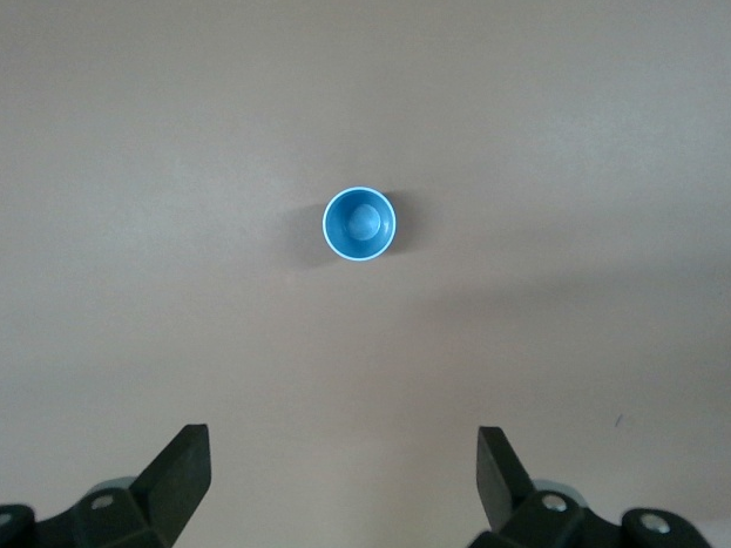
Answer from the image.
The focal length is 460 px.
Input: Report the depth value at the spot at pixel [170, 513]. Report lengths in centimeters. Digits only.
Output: 12.3
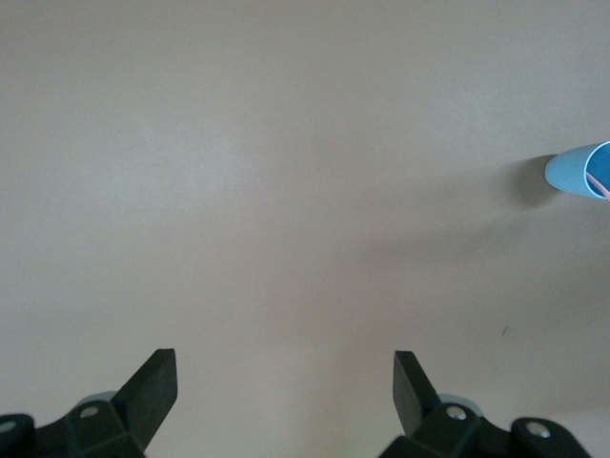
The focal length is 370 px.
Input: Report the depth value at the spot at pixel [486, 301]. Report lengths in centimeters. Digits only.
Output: 62.8
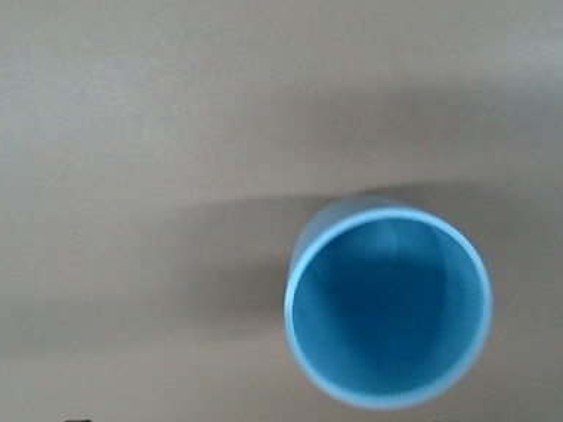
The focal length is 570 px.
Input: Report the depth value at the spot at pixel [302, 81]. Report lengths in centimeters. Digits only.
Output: 29.6
